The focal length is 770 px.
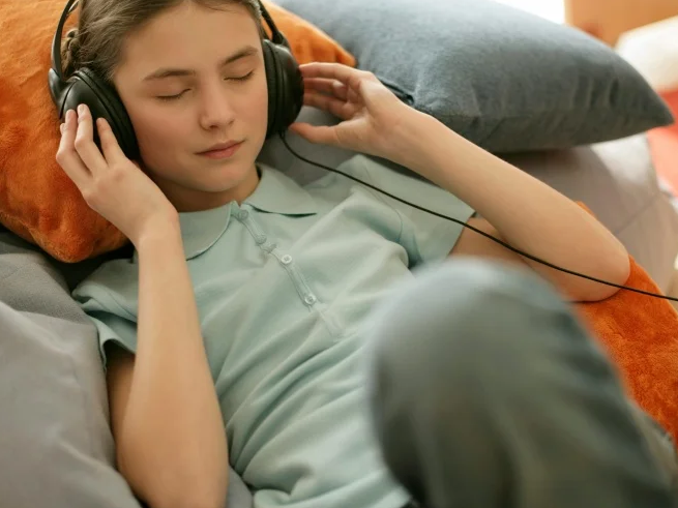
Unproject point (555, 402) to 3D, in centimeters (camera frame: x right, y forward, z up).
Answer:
(11, 40, -8)

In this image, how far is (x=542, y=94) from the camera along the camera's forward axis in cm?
121

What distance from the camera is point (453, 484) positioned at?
0.41 m

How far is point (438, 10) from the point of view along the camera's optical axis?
129cm

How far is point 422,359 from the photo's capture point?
1.32 feet

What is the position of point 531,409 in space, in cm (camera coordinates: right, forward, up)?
(10, 40, -8)

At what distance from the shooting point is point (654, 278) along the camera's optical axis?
4.75ft

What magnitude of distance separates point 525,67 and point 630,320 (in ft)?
1.47

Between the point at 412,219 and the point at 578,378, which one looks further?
the point at 412,219

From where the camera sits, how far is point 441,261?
1048mm

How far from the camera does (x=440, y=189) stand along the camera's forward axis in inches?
42.8

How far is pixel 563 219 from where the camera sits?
97cm

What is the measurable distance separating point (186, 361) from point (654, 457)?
51 cm

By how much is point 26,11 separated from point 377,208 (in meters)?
0.56

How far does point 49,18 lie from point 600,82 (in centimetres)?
85

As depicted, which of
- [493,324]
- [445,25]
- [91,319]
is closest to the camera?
[493,324]

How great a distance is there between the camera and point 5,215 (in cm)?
102

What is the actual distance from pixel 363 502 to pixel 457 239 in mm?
413

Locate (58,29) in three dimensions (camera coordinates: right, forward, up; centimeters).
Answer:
(-35, 95, 28)

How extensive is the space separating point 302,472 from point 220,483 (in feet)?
0.28

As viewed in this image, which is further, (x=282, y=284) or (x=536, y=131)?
(x=536, y=131)

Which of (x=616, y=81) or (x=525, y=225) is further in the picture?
(x=616, y=81)

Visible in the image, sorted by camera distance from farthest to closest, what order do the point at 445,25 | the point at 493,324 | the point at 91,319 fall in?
the point at 445,25 > the point at 91,319 > the point at 493,324
